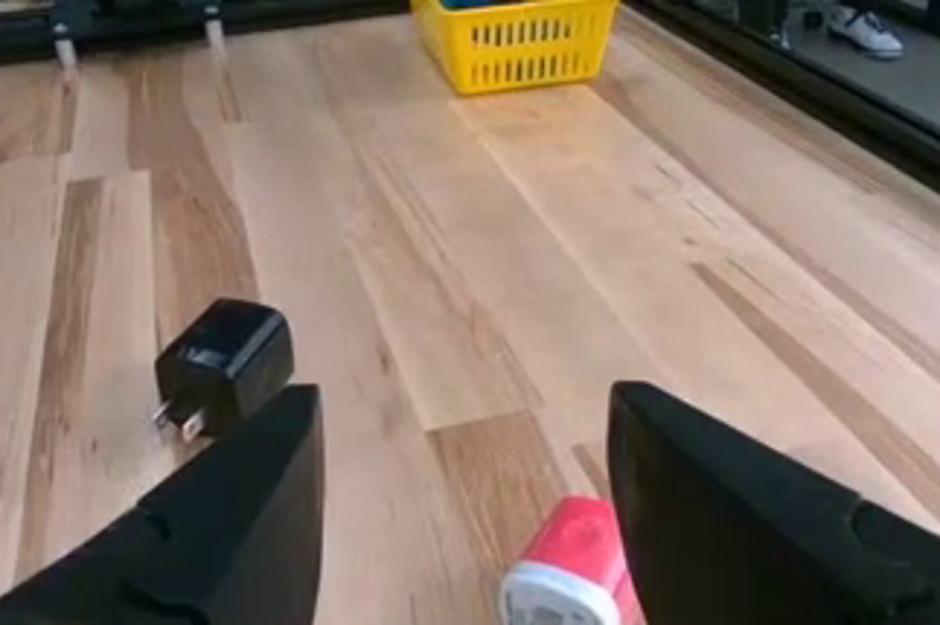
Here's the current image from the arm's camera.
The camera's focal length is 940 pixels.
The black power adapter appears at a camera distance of 31.3 cm.
